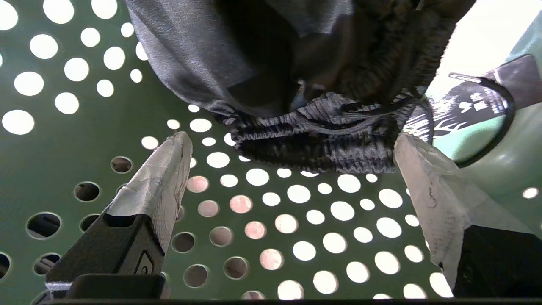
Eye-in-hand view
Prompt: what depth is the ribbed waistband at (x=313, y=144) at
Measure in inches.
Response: Somewhere near 9.2 in.

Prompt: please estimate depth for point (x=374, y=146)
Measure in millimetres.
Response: Looks like 206 mm.

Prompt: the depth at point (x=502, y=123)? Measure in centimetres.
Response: 19.5 cm.

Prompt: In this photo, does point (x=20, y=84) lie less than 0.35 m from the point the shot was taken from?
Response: Yes

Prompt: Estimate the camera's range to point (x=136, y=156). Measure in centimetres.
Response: Point (x=136, y=156) sits about 20.2 cm away.

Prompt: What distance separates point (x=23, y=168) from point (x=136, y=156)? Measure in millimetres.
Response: Straight line: 64 mm.

